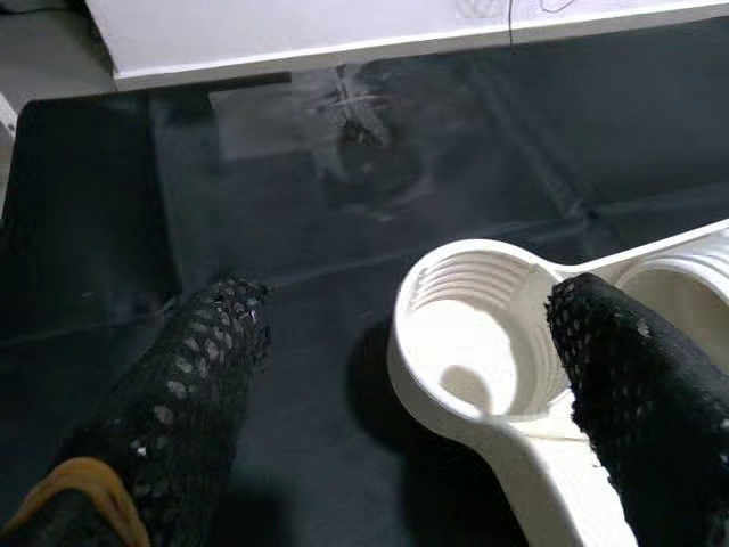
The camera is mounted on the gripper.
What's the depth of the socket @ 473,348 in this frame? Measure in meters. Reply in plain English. Along the camera's viewing axis, the socket @ 473,348 is 0.222 meters out.
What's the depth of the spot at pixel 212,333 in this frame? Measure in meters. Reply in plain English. Along the camera's viewing axis, the spot at pixel 212,333 is 0.077 meters out.
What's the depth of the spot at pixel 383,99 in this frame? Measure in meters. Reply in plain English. Along the camera's viewing axis, the spot at pixel 383,99 is 0.328 meters out.
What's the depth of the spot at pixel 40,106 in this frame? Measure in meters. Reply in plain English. Along the camera's viewing axis, the spot at pixel 40,106 is 0.306 meters out.
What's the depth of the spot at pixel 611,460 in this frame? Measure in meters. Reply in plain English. Along the camera's viewing axis, the spot at pixel 611,460 is 0.075 meters out.
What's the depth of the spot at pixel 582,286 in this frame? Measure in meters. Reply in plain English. Along the camera's viewing axis, the spot at pixel 582,286 is 0.089 meters out.
